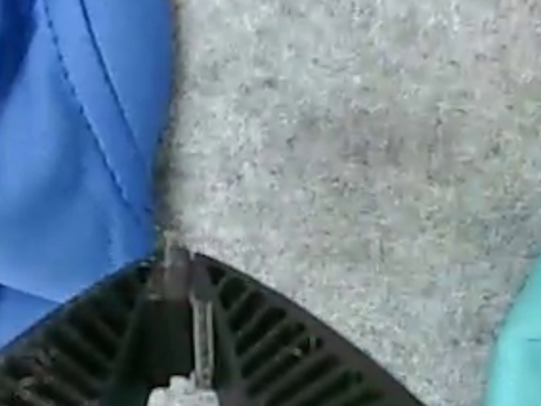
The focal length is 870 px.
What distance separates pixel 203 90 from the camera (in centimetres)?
15.9

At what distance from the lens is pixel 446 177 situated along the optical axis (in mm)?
166

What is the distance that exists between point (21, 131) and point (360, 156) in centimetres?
6.3

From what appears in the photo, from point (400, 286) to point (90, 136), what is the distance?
2.59 inches

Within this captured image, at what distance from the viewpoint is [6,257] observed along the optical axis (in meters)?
0.14

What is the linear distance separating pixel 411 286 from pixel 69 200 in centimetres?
6.8

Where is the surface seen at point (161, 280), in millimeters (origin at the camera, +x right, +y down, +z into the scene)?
(-15, 10, 117)

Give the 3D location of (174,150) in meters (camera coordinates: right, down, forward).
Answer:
(-0.018, -0.010, 0.161)

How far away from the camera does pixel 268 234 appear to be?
0.17 m

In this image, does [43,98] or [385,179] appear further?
[385,179]

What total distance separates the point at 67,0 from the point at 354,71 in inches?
2.13

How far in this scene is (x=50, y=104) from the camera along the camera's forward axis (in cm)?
13.8

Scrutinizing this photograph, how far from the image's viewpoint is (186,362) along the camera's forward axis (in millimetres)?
117

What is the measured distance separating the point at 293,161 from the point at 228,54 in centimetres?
2.3

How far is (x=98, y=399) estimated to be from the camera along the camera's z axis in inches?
3.84

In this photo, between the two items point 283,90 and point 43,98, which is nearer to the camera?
point 43,98

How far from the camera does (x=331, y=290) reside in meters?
0.17

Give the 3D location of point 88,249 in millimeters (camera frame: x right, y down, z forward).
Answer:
(-30, 8, 142)

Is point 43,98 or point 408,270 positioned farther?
point 408,270

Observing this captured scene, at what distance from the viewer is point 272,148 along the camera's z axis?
0.16 m

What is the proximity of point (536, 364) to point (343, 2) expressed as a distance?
0.251ft
